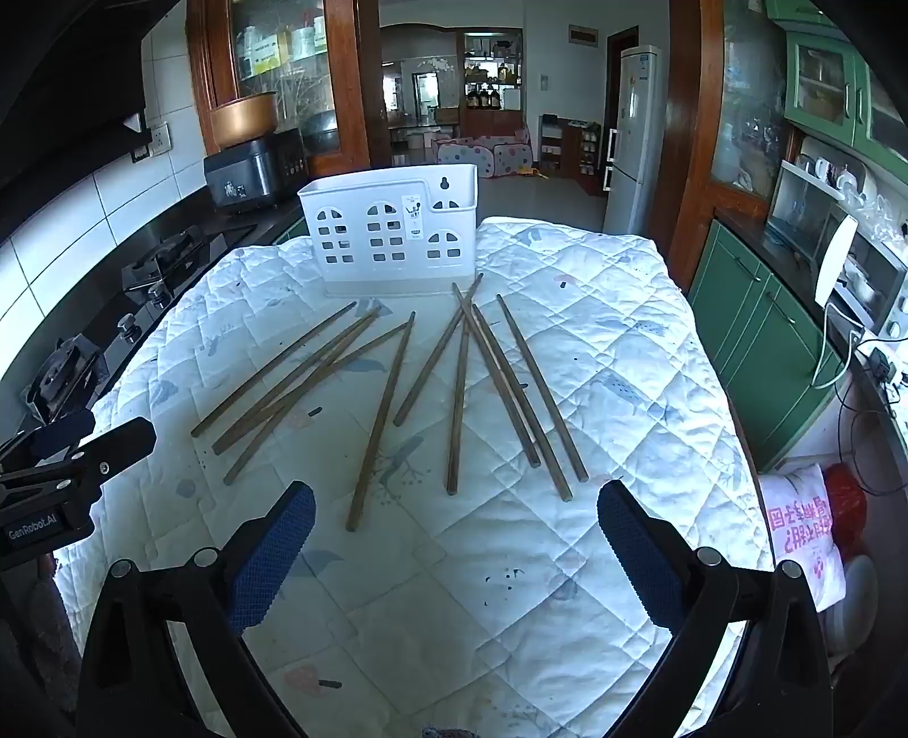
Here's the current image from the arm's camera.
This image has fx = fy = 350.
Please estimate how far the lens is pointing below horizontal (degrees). 45 deg
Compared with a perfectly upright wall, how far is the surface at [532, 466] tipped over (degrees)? 90 deg
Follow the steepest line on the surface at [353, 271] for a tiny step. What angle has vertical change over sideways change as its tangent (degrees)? 87 deg
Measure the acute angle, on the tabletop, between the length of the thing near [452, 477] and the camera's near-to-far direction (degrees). 6 deg
